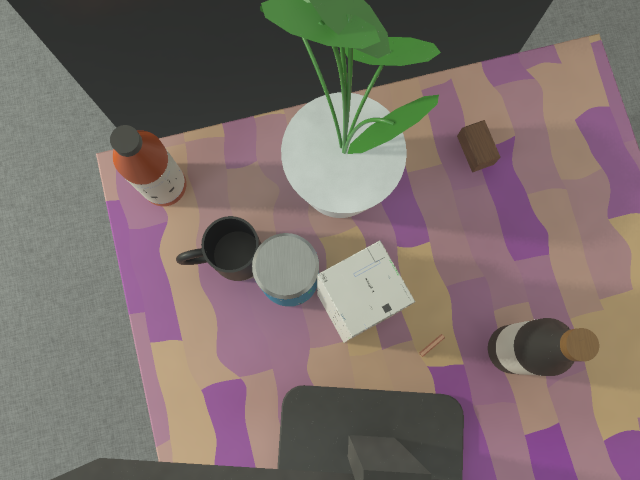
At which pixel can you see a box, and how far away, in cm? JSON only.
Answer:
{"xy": [362, 291], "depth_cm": 65.5}

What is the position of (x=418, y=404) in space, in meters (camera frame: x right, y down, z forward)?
(0.119, 0.198, 0.828)

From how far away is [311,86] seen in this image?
1147mm

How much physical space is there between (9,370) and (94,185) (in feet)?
1.630

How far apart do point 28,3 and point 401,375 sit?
1.959 feet

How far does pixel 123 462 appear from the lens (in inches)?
26.90

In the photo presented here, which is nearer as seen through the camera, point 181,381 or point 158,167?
point 158,167

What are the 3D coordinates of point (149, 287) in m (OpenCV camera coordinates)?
(-0.214, 0.060, 0.862)

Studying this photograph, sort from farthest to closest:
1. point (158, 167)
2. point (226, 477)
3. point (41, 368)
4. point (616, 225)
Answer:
point (41, 368) → point (616, 225) → point (158, 167) → point (226, 477)

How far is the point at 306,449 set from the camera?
81.9 centimetres

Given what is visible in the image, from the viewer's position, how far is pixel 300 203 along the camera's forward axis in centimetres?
88.1

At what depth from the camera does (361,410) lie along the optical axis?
32.56 inches

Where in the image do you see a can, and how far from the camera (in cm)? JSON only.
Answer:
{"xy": [286, 269], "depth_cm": 75.6}

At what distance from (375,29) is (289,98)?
66.1 cm

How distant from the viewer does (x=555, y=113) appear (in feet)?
2.965

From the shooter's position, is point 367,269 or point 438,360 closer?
point 367,269

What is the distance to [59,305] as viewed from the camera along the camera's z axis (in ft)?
5.574

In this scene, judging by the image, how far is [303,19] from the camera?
52.9 cm

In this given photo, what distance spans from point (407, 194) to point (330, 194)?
0.539 feet
